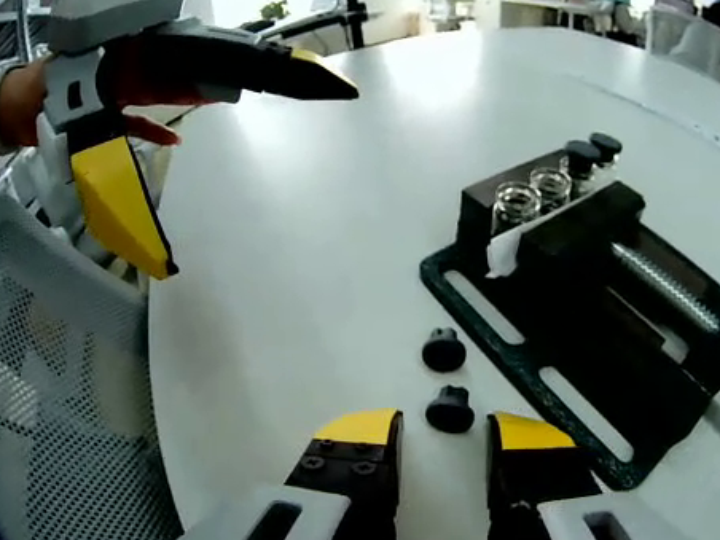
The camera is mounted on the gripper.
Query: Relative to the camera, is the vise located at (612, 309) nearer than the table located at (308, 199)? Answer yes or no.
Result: Yes.
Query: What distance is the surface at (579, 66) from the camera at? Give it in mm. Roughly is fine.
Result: It's 423 mm away.
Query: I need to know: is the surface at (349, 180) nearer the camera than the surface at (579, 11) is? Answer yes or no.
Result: Yes.
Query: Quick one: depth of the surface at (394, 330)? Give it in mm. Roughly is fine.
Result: 164 mm or so.
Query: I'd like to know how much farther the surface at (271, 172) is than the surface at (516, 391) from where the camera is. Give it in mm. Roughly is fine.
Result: Just about 176 mm.
